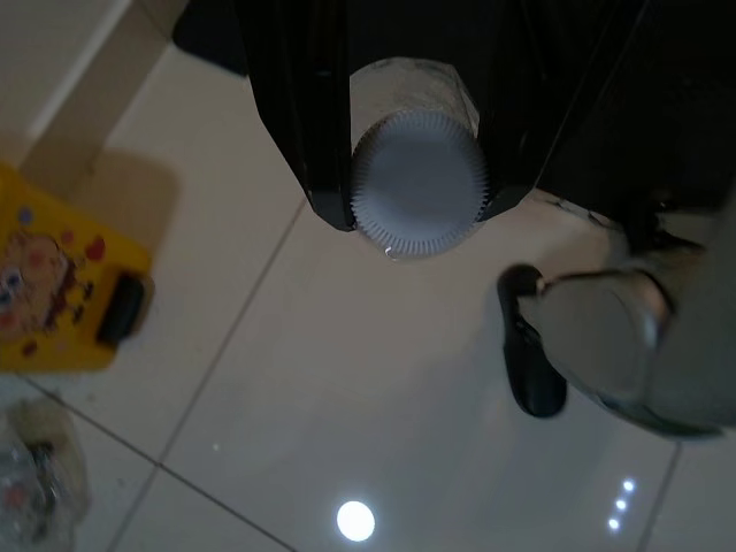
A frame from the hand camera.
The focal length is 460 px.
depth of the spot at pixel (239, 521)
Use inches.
approximately 23.2in
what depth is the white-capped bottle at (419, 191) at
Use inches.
approximately 3.4in
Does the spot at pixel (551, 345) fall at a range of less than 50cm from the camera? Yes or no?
yes
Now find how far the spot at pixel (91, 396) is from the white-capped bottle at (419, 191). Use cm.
approximately 71.1cm
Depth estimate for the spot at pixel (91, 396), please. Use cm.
approximately 64.4cm
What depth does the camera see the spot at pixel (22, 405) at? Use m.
approximately 0.614m
